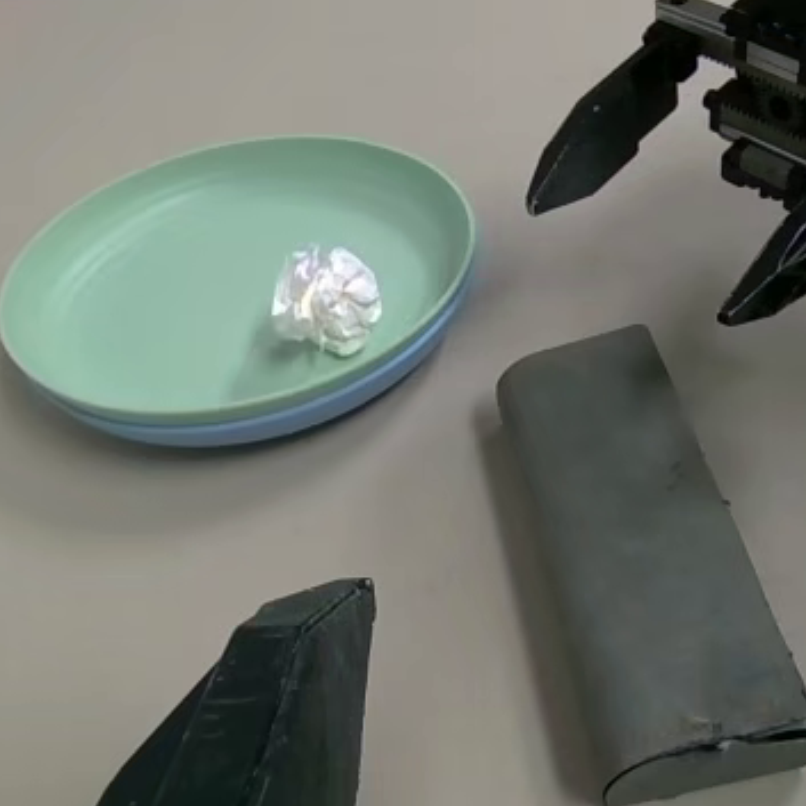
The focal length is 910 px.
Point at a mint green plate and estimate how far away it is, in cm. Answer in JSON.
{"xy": [240, 277], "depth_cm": 38.0}
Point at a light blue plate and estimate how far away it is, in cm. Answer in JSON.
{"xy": [204, 434], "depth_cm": 31.1}
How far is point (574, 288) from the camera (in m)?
0.361
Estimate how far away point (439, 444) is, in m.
0.319
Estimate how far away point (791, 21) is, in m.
0.260
